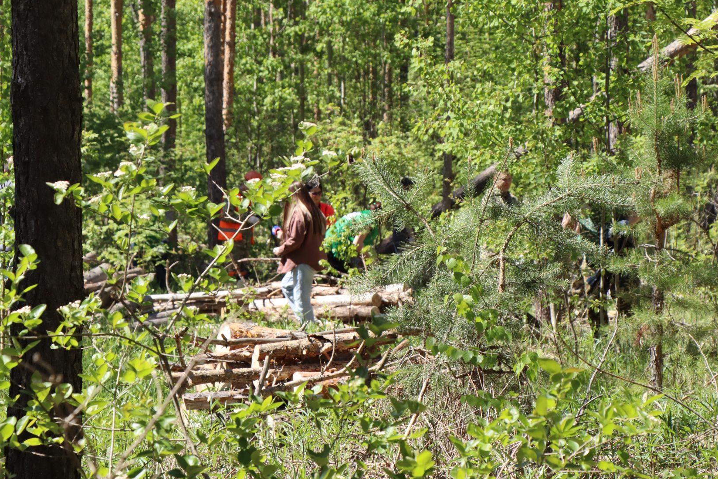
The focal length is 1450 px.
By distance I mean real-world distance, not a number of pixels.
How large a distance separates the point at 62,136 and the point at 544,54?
35.8ft

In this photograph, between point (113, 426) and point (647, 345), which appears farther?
point (647, 345)

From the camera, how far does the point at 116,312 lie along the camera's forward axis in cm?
493

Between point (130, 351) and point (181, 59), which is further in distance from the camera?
point (181, 59)

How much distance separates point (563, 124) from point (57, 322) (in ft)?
32.5

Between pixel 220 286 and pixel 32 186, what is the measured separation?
0.94 metres

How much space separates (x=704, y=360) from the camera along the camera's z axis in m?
9.46

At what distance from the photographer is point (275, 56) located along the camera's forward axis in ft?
138

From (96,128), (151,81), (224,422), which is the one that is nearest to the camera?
(224,422)

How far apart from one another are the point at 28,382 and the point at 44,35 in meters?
1.50

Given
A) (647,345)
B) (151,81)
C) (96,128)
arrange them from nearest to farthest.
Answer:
(647,345) < (96,128) < (151,81)

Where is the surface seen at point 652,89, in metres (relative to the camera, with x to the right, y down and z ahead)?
(1.96, -1.00, 9.67)

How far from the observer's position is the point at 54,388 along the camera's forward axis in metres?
5.98

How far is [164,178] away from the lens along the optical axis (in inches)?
988

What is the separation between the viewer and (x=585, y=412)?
7407 millimetres

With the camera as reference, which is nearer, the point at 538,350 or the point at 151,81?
the point at 538,350

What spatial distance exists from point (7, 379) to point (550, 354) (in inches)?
265

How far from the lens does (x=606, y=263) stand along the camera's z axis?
9.92 metres

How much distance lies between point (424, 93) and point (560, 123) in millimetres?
4935

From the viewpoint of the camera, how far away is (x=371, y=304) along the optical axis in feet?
51.6

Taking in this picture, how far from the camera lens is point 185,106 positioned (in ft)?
147

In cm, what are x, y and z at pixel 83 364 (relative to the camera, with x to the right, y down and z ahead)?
(-252, 114, 1337)

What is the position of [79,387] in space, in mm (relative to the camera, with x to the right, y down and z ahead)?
(-1235, 652, 6437)
